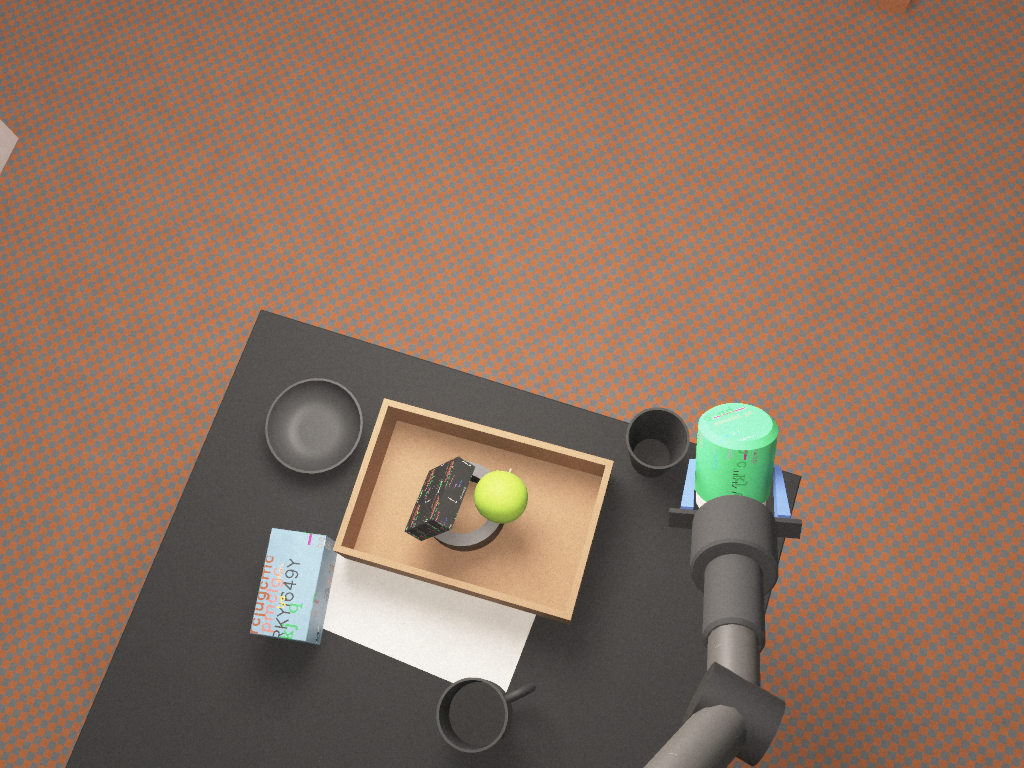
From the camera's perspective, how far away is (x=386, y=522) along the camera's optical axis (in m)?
1.355

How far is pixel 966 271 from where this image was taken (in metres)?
2.064

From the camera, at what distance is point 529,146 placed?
219.0cm

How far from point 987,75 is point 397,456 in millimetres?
1584

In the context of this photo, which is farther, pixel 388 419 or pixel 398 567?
pixel 388 419

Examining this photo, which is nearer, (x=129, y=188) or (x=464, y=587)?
(x=464, y=587)

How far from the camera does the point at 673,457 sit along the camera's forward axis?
1334 millimetres

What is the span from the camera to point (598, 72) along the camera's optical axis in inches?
87.96

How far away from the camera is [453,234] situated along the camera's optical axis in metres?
2.140

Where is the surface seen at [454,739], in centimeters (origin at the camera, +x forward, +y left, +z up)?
(121.7, 6.7, -41.3)

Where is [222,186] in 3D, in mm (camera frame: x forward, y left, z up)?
(2198, 607, 414)

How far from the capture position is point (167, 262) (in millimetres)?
2153

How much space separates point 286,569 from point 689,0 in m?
1.602

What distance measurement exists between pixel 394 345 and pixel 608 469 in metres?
0.882

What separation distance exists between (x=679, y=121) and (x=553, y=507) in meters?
1.138

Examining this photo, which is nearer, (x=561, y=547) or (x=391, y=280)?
(x=561, y=547)

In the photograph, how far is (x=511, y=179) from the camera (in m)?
2.170
